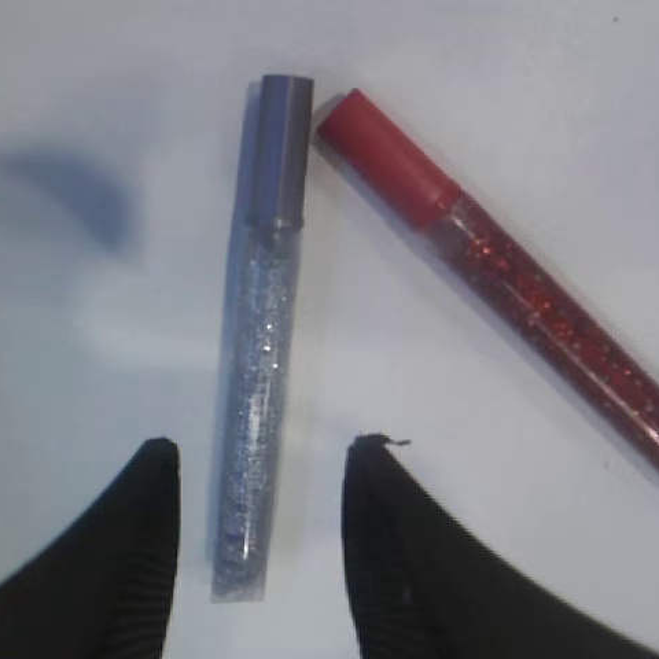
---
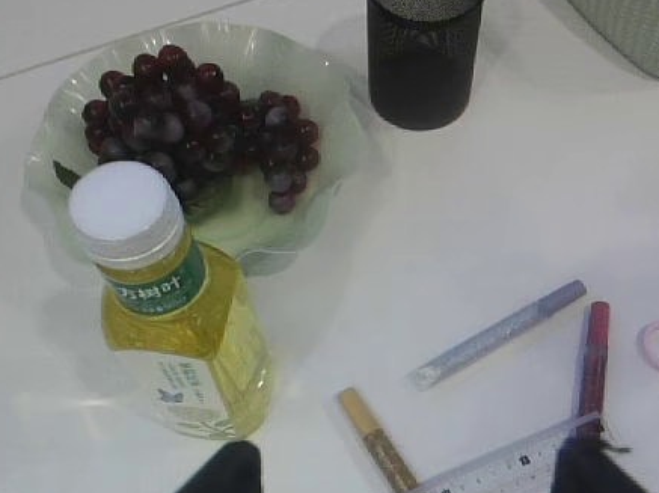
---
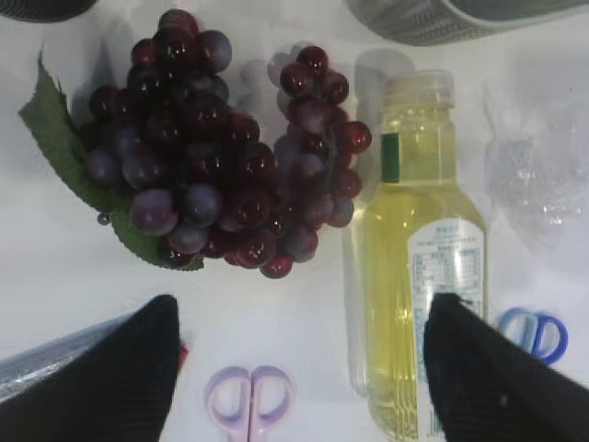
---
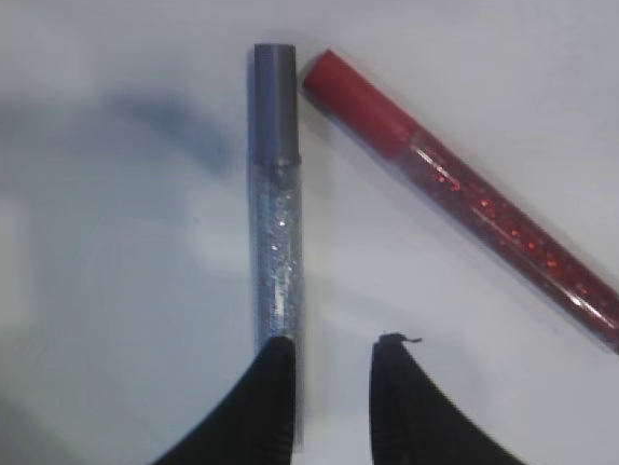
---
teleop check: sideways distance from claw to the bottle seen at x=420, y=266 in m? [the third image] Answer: The side offset from the fingertips to the bottle seen at x=420, y=266 works out to 0.061 meters to the right.
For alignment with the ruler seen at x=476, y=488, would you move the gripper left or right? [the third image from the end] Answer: To center on the ruler seen at x=476, y=488, the arm must translate right.
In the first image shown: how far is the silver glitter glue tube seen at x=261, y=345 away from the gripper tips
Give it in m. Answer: The distance from the fingertips to the silver glitter glue tube seen at x=261, y=345 is 0.046 meters.
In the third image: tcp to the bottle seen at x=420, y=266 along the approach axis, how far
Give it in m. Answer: The remaining forward travel before the fingers are even with the bottle seen at x=420, y=266 is 0.104 meters.
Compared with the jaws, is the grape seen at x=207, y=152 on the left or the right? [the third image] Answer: To reach the grape seen at x=207, y=152, the hand has to go left.
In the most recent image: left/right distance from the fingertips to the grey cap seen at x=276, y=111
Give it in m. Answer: The lateral move that lines the hand up with the grey cap seen at x=276, y=111 is 0.016 meters to the left.
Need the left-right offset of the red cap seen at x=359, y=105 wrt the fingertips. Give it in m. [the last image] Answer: The lateral move that lines the hand up with the red cap seen at x=359, y=105 is 0.008 meters to the right.
